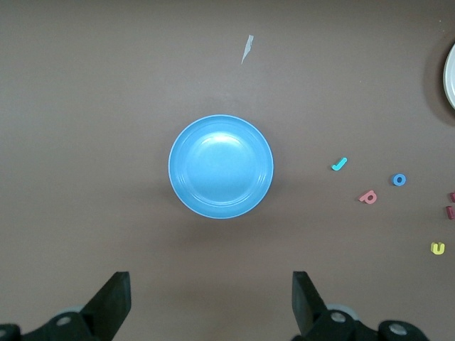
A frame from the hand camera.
Determine the axial distance between the fingertips and the blue plate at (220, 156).
[A] 797 mm
[B] 378 mm
[C] 179 mm
Answer:
[B]
Tool frame: the blue plate's up/down offset from the tool axis?
[A] 62 mm up
[B] 62 mm down
Answer:
[A]
